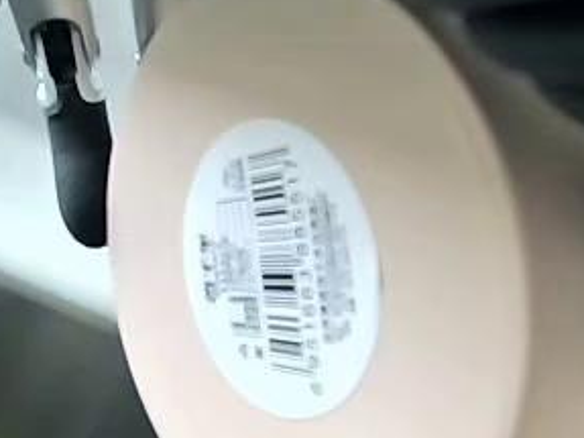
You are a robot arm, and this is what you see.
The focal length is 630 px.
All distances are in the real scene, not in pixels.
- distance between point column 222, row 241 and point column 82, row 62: 7cm
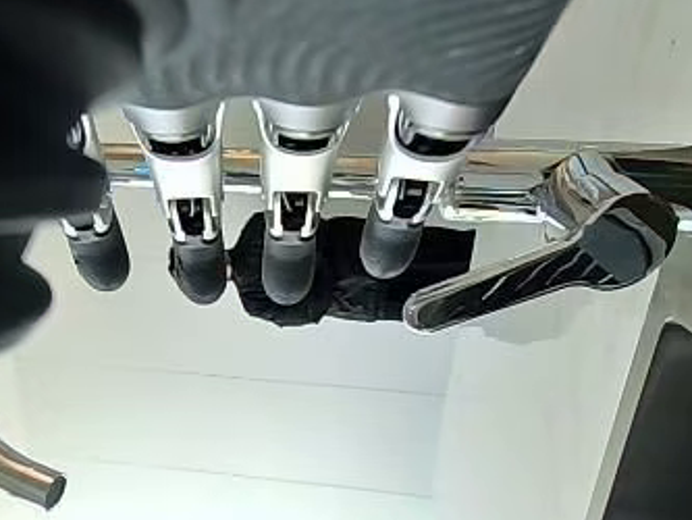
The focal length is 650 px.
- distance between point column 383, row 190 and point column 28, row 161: 12cm
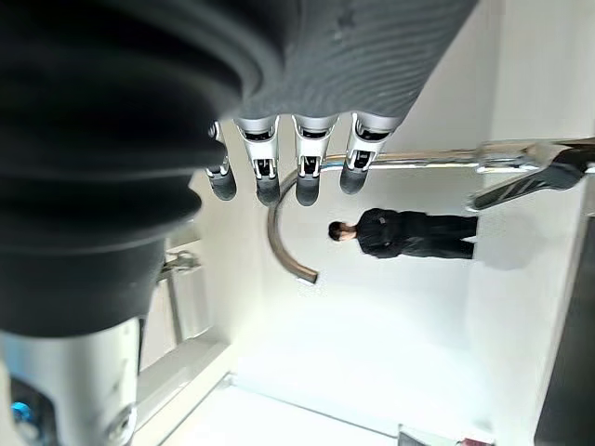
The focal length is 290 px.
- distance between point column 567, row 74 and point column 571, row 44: 5cm
